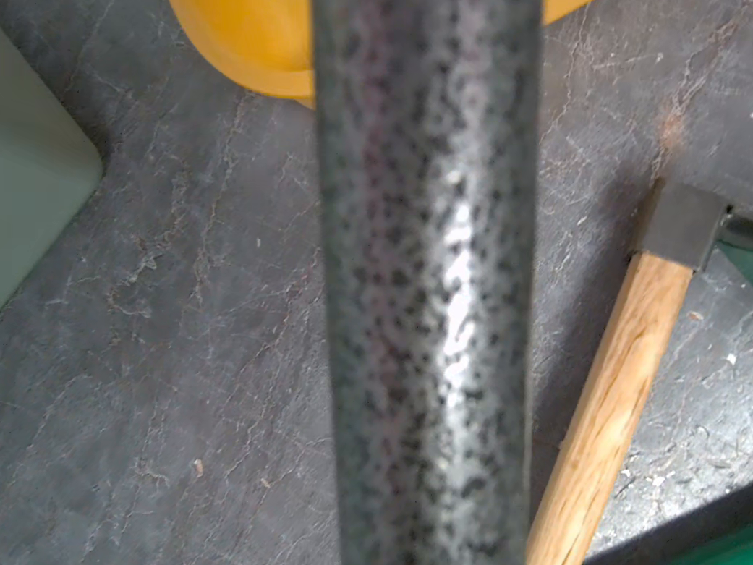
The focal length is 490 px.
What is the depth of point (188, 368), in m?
0.266
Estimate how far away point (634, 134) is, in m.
0.228
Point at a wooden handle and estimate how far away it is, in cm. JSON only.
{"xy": [643, 319], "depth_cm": 20.3}
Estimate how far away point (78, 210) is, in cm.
25.6
